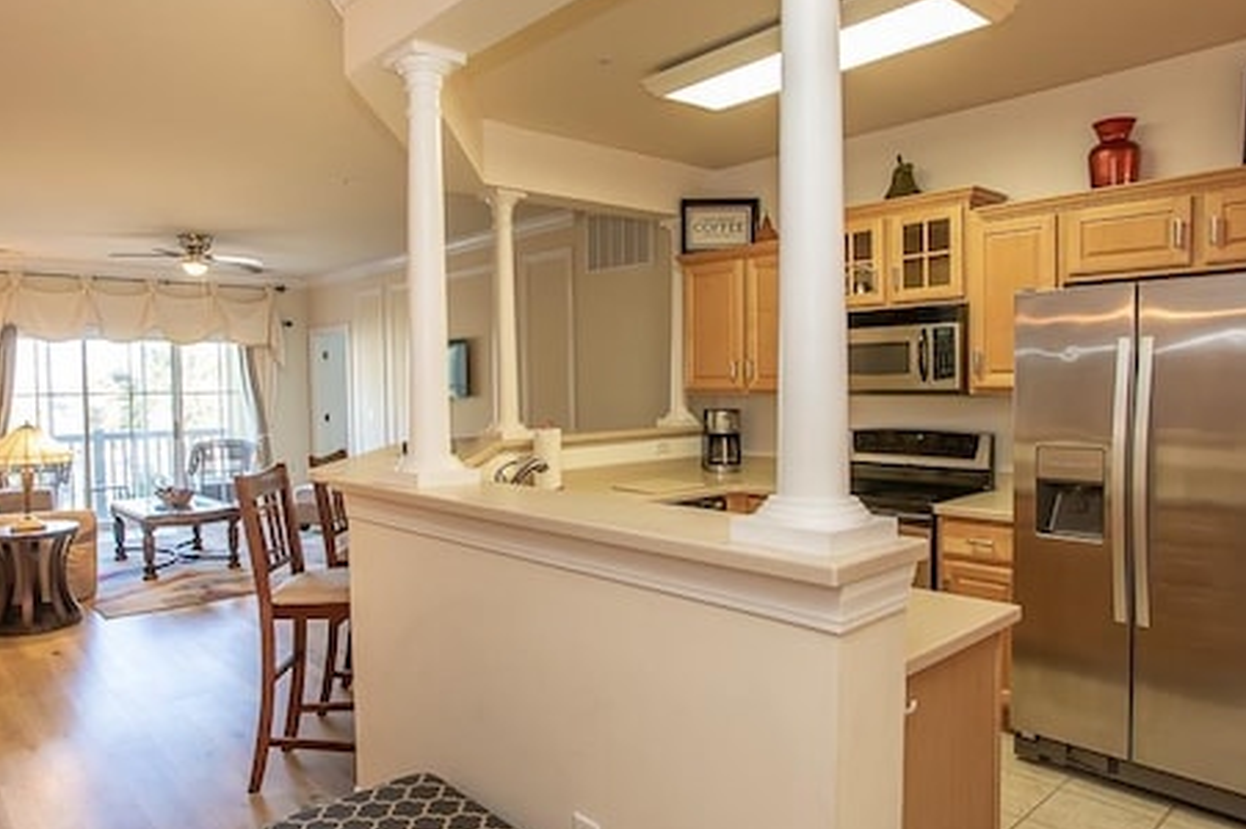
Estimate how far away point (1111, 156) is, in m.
3.30
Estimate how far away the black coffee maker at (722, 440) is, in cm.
464.1
